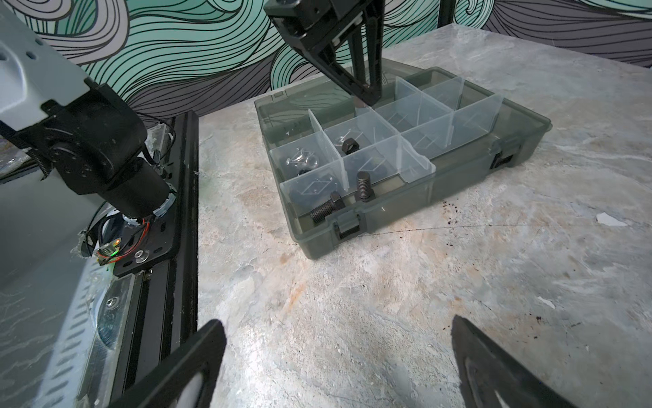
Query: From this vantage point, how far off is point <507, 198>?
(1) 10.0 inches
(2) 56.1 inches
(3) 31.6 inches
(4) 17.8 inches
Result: 1
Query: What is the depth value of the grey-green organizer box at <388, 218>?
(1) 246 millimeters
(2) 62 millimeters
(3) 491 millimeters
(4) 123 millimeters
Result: 1
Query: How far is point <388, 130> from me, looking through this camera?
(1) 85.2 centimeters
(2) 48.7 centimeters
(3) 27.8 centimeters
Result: 3
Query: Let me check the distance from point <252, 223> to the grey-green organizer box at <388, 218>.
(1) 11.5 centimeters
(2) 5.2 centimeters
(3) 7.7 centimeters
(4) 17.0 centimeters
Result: 4
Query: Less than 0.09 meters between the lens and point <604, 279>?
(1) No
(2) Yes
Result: 1
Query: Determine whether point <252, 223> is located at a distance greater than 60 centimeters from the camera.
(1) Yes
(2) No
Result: 2
